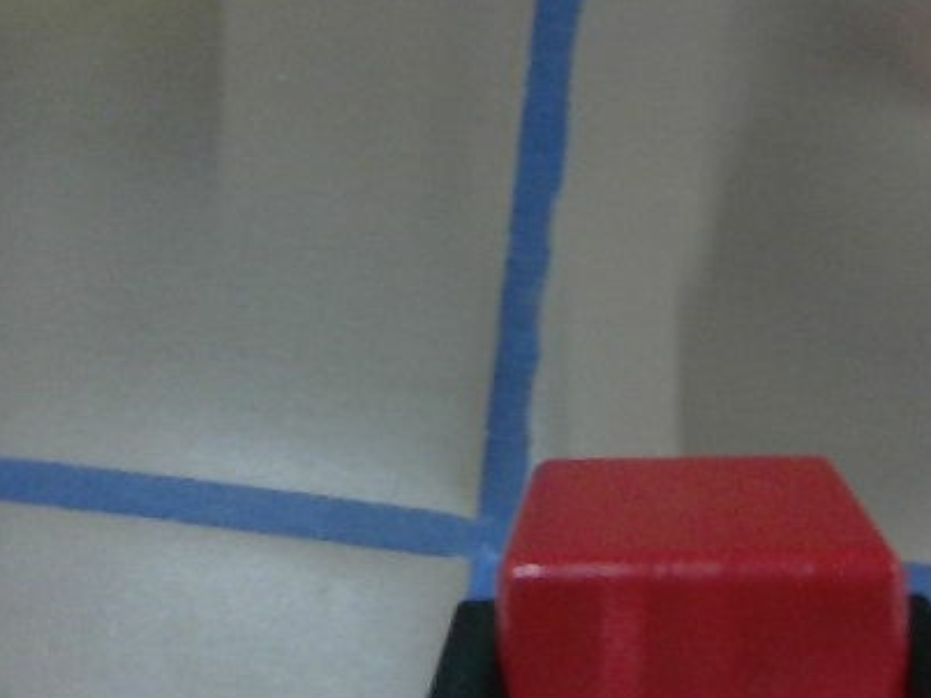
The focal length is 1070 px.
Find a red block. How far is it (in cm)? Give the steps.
Position in the image: (705, 613)
Edges: (502, 640), (906, 640)
Size in pixels = 906 - 502 = 404 px
Real size ~ 4.9 cm
Depth = focal length * real size / size in pixels = 1070 * 4.9 / 404 = 13.0 cm
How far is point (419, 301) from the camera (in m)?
0.224
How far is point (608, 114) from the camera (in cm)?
21.8
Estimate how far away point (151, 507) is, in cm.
23.2
